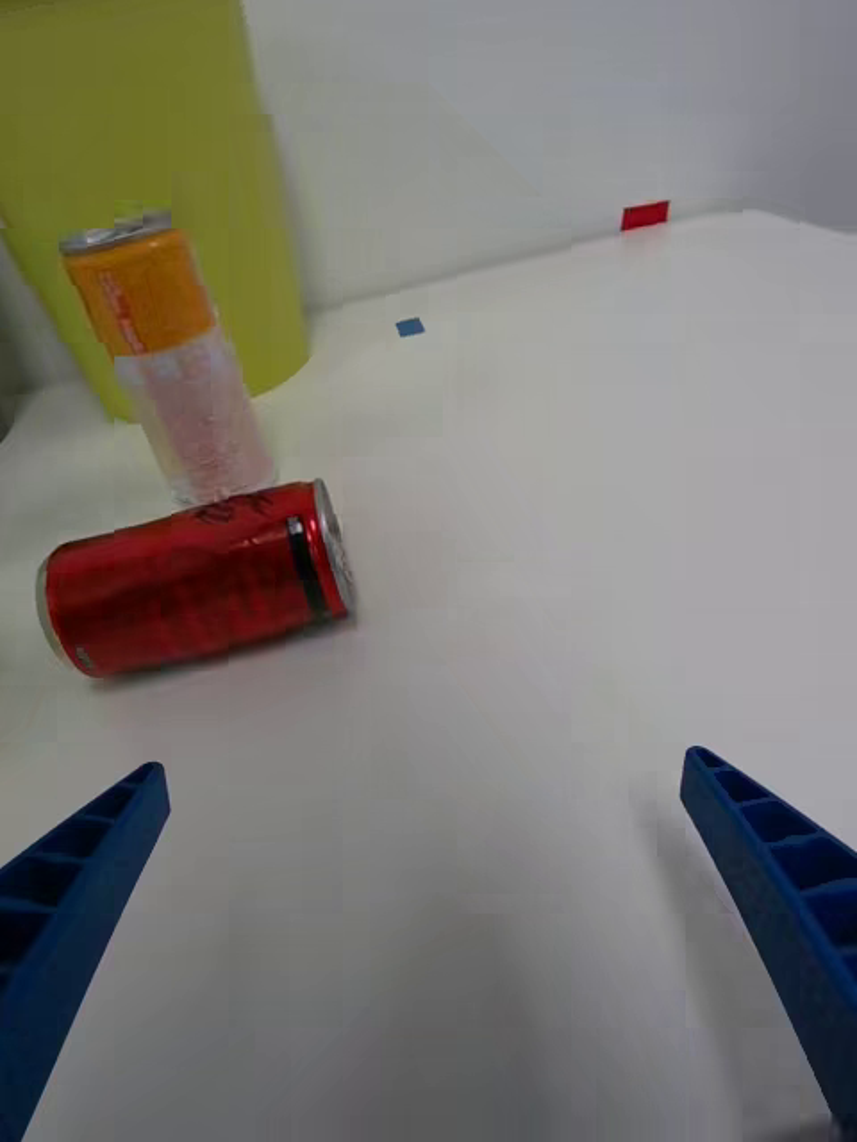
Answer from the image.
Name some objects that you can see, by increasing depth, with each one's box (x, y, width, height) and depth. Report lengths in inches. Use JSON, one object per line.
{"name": "red soda can", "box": [37, 480, 317, 198], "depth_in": 9.5}
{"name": "orange and white can", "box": [61, 212, 214, 293], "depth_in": 11.2}
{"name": "yellow bucket", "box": [0, 0, 307, 419], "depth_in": 14.3}

